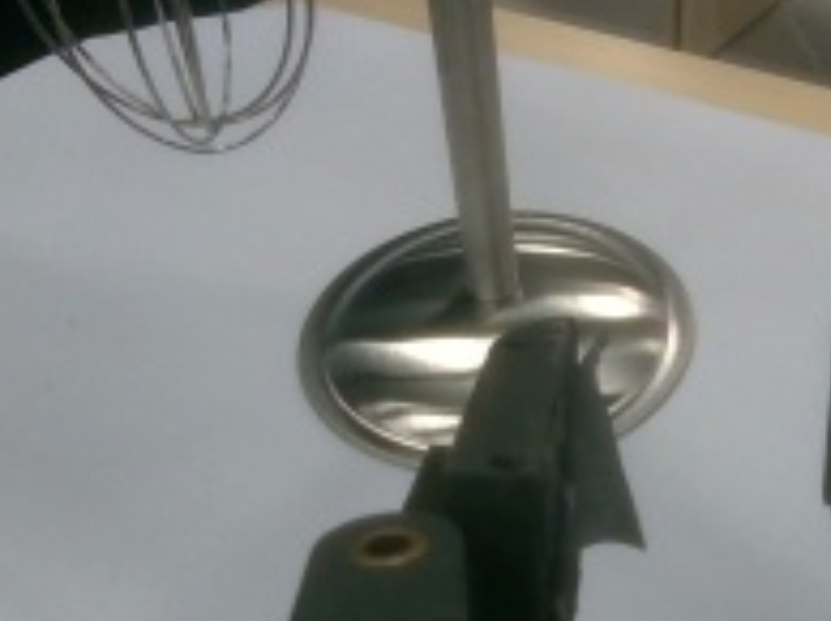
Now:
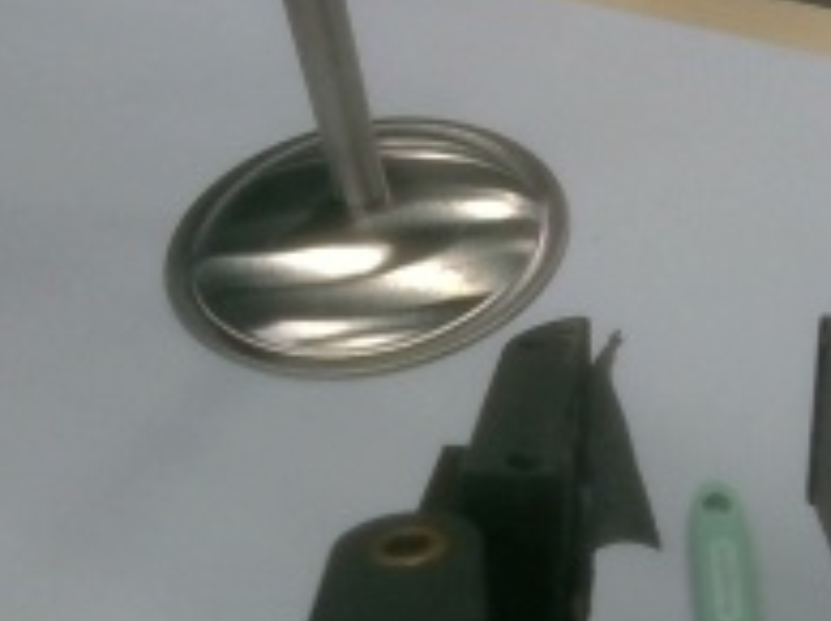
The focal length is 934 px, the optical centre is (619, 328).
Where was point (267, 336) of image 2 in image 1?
[395, 426]
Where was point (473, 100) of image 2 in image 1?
[597, 197]
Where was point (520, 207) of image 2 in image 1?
[647, 306]
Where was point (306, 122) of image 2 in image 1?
[444, 207]
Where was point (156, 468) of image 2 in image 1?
[288, 556]
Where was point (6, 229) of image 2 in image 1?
[149, 302]
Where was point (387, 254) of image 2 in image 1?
hidden
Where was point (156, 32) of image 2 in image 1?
[293, 116]
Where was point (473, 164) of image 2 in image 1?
[600, 263]
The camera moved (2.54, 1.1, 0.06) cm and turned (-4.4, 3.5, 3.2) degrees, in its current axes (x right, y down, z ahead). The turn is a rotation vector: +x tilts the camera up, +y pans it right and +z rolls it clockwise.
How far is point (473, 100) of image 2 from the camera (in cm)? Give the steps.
In image 1: (597, 197)
Lens distortion: small
With the camera's turn undone = (597, 197) rotated by (4.4, -3.5, -3.2) degrees = (530, 125)
Disparity in x = 530 - 473 = 57 px
Pixels from centre = 530 - 619 = -89 px
Depth = (focal length * move right - pixels from centre * move ahead) / disparity = (934 * 2.54 - (-89) * 0.06) / 57 = (2372.36 - (-5.34)) / 57 = 2377.7 / 57 = 41.7 cm
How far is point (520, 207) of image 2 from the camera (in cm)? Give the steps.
In image 1: (647, 306)
Lens distortion: small
With the camera's turn undone = (647, 306) rotated by (4.4, -3.5, -3.2) degrees = (587, 234)
Disparity in x = 587 - 520 = 67 px
Pixels from centre = 587 - 619 = -32 px
Depth = (focal length * move right - pixels from centre * move ahead) / disparity = (934 * 2.54 - (-32) * 0.06) / 67 = (2372.36 - (-1.92)) / 67 = 2374.28 / 67 = 35.4 cm
